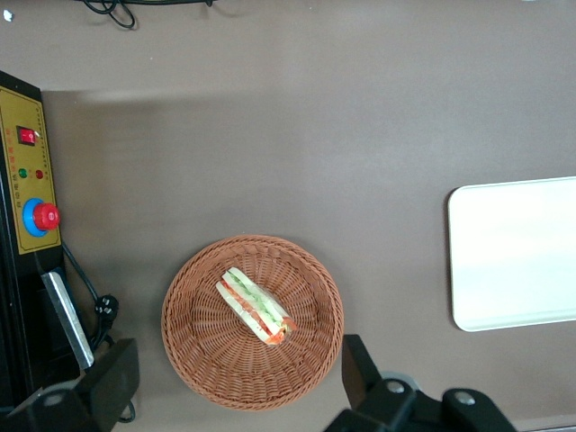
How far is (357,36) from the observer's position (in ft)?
1.949

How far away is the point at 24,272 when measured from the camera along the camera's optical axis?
1.604ft

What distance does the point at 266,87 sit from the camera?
59.3 cm

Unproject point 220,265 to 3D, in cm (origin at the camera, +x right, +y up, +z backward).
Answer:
(-12.0, -7.7, -59.2)

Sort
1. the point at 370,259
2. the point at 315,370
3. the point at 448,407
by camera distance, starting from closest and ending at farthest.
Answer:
the point at 448,407 → the point at 315,370 → the point at 370,259

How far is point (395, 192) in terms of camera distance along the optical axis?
0.616m

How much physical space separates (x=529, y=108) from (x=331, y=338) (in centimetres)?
53.5

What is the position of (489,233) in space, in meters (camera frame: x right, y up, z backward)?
(0.359, -0.023, -0.627)

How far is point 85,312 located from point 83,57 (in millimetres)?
433

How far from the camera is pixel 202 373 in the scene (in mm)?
586

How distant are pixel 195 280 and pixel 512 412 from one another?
643mm

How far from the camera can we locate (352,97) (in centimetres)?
60.1

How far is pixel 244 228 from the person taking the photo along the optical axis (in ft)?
1.993

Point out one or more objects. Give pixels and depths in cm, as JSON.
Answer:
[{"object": "sandwich", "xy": [254, 307], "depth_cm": 52.1}, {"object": "basket", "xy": [211, 361], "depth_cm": 60.8}, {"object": "tray", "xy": [517, 253], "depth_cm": 63.2}]

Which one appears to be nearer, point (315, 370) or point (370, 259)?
point (315, 370)

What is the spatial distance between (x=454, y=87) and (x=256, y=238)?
43.4 centimetres

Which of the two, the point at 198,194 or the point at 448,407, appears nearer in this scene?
the point at 448,407

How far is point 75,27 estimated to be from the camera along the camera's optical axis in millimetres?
571
